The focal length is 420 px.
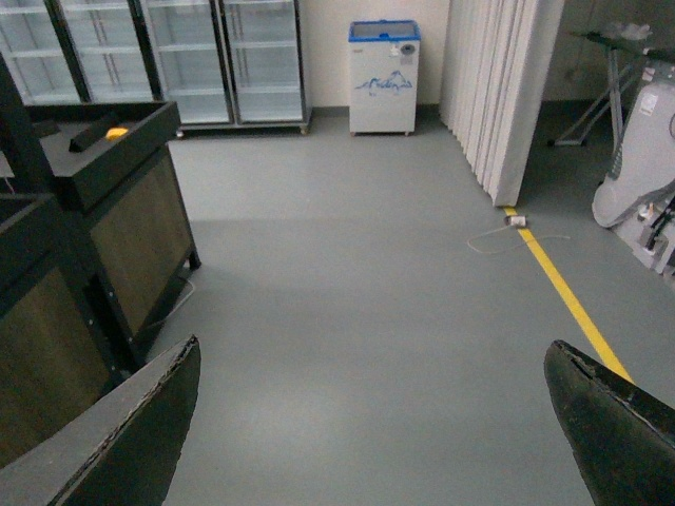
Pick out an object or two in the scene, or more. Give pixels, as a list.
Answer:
- small freezer [384, 73]

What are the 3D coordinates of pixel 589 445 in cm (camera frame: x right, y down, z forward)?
(5.1, 3.8, 8.4)

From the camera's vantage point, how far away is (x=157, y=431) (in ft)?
0.26

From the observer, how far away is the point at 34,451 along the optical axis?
6.5 centimetres

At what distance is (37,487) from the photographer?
0.06 m

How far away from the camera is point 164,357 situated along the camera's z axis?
0.09 m

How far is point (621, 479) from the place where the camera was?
0.250 feet

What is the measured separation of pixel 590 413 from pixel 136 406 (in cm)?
8.7

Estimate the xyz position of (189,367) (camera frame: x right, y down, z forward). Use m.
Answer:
(-0.032, 0.024, 0.091)

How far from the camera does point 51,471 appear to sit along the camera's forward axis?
60 mm

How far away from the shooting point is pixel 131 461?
72 mm

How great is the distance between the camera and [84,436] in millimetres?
66
